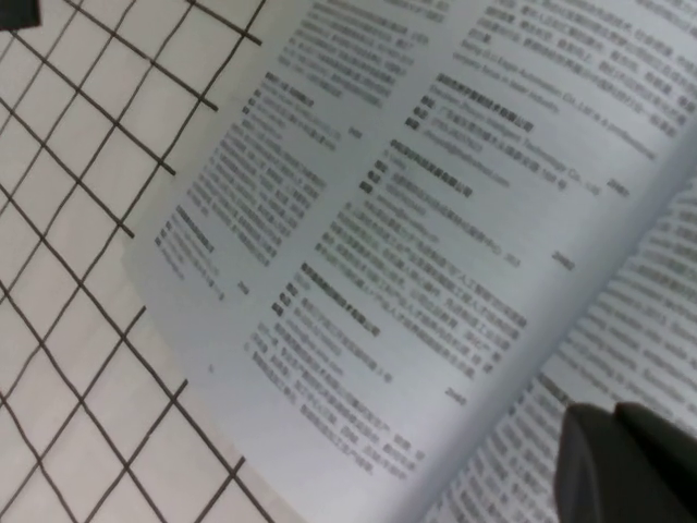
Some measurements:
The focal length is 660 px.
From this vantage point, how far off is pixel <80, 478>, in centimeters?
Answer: 33.4
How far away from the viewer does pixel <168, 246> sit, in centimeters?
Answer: 34.2
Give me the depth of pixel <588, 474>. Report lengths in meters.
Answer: 0.099
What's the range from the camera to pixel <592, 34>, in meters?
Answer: 0.262
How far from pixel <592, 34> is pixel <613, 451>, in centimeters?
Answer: 21.3
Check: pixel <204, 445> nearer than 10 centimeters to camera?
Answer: No
